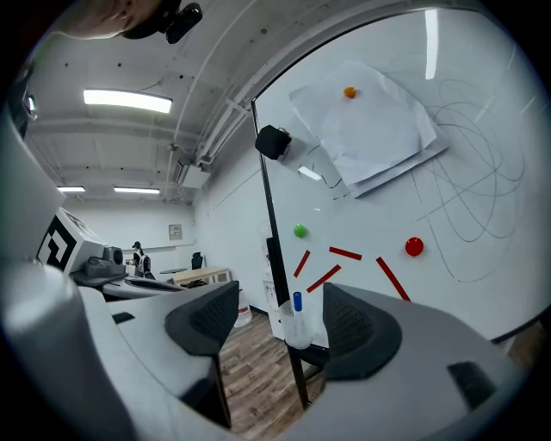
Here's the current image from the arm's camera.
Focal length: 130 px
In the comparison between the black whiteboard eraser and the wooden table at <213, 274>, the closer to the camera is the black whiteboard eraser.
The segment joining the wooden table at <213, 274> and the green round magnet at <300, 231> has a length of 2.52 metres.
